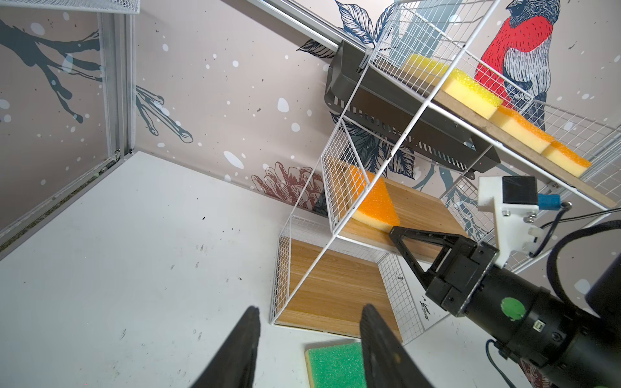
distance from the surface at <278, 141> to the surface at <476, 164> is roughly 473 mm
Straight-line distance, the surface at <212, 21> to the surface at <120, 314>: 521 mm.
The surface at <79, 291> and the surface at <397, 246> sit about 452 mm from each other.
